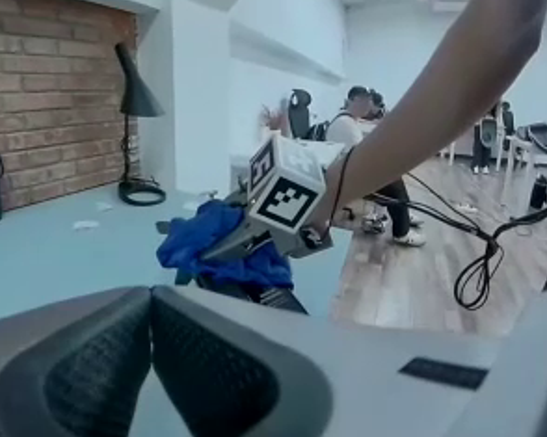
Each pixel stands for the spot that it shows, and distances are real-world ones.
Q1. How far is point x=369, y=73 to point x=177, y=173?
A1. Best guess: 4.586 meters.

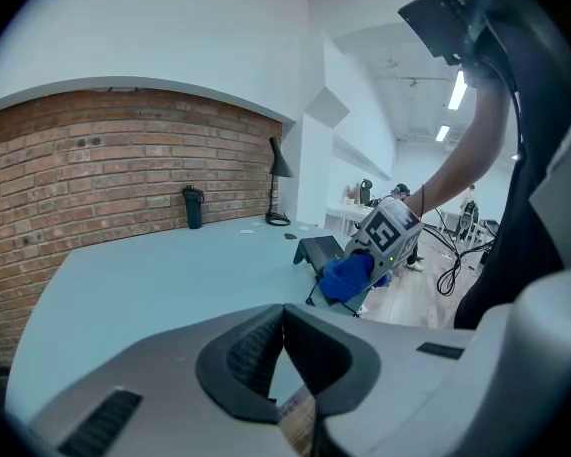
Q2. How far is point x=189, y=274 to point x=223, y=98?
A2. Best guess: 0.796 meters.

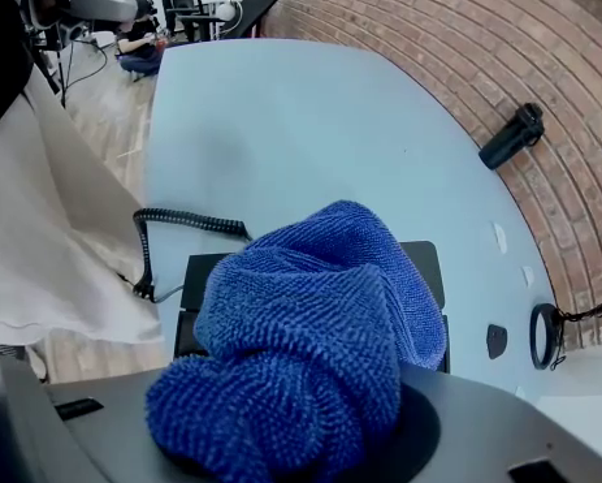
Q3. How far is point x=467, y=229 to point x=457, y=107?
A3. Best guess: 0.492 meters.

